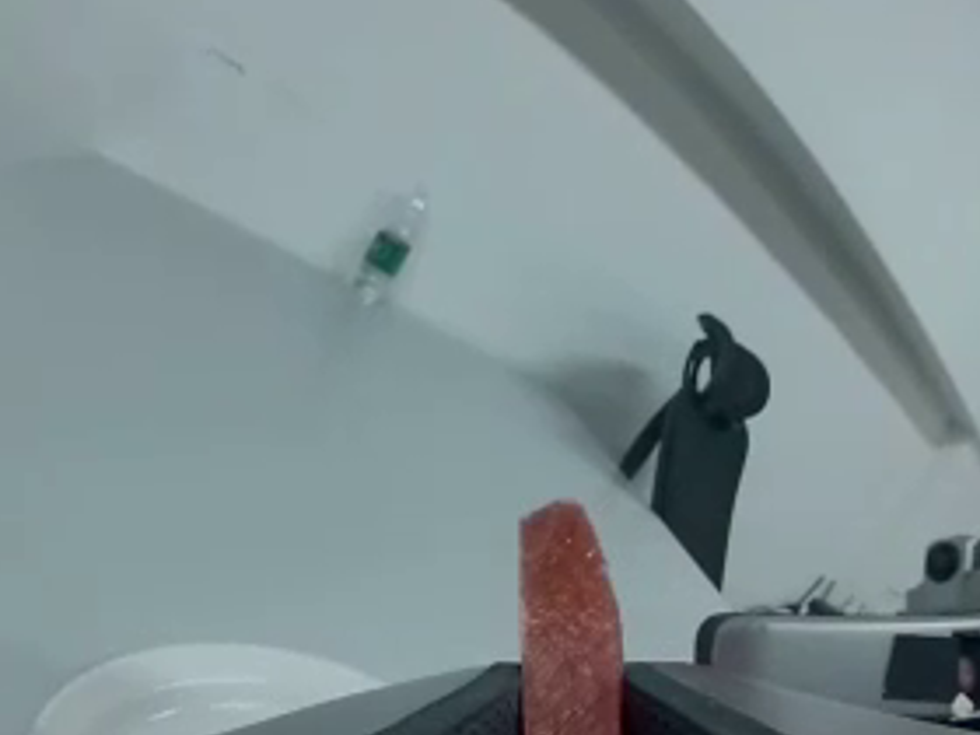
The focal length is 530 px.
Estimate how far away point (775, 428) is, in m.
1.55
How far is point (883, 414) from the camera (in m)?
1.76
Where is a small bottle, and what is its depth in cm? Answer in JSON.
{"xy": [393, 243], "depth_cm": 85.8}
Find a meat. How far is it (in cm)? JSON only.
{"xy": [572, 635], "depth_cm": 10.2}
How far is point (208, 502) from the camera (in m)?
0.28
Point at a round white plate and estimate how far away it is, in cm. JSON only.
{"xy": [169, 694], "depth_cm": 16.9}
